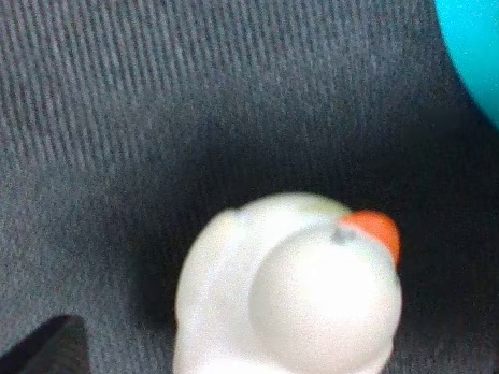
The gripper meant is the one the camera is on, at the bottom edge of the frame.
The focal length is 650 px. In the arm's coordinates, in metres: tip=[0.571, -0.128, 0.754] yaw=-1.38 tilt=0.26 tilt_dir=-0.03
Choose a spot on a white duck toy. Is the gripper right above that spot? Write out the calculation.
White duck toy: at (288, 306)
Where the gripper would land: (289, 357)
Error right in the image ≈ -0.001 m
Error up in the image ≈ 0.014 m
Image right, in the arm's axes = (cos(yaw), sin(yaw)) = (cos(-1.38), sin(-1.38)) = (0.190, -0.982)
Image up, in the arm's axes = (-sin(yaw), cos(yaw)) = (0.982, 0.190)
Move = error right × image right + error up × image up = -0.001 × (0.190, -0.982) + 0.014 × (0.982, 0.190) = (0.014, 0.004) m
Goal = tip + move = (0.571, -0.128) + (0.014, 0.004) = (0.585, -0.124) m
Length of the move = √(0.014² + 0.004²) = 0.015 m
Lined up (within 0.02 m)? 0.015 < 0.02, so yes
